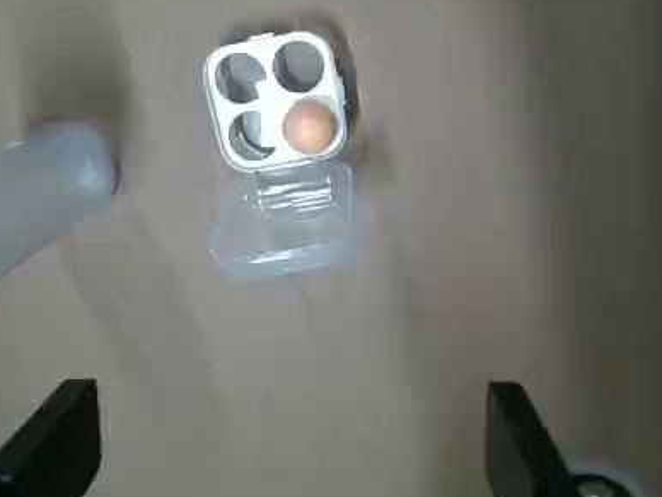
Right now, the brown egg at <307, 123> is 35.2 centimetres from the gripper tips.
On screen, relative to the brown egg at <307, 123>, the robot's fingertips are lower.
